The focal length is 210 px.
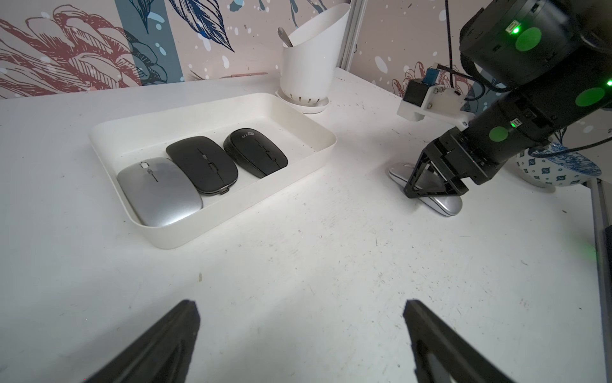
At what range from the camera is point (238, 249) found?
218mm

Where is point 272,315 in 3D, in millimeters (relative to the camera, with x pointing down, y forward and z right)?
(101, 180, -25)

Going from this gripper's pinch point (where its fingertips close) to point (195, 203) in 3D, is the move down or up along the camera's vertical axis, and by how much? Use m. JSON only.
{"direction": "up", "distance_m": 0.034}

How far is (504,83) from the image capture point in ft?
0.65

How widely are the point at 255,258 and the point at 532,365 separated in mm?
262

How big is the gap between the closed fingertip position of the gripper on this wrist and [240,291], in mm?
115

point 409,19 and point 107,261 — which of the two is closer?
point 107,261

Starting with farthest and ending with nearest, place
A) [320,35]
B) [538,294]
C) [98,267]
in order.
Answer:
[320,35] > [538,294] > [98,267]

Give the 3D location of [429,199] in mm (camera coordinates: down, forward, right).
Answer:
(16, 298, 176)

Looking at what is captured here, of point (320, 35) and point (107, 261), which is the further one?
point (320, 35)

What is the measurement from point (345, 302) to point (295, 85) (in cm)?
37.1

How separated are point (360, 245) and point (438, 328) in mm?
174

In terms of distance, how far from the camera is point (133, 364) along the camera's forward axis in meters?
0.06

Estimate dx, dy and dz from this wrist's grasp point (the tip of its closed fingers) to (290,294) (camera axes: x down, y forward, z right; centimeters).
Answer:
(4.0, 10.0, -1.1)

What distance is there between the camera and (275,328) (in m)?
0.17

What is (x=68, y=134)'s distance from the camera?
0.30m

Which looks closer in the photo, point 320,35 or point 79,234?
point 79,234

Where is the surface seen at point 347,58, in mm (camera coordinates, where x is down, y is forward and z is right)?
(-445, 794, 166)

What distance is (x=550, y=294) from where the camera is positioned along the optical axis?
242 mm

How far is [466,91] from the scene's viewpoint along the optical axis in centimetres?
59.8

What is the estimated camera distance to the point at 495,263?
261mm

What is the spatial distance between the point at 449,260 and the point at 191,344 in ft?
0.91

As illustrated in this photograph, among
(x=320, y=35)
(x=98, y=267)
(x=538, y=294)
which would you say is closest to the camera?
(x=98, y=267)

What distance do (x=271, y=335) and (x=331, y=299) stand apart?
0.194ft

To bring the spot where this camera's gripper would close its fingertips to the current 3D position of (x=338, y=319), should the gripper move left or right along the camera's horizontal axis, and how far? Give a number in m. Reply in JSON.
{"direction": "right", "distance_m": 0.031}

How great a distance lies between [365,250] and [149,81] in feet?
1.80

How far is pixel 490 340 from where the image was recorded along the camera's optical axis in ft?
0.64
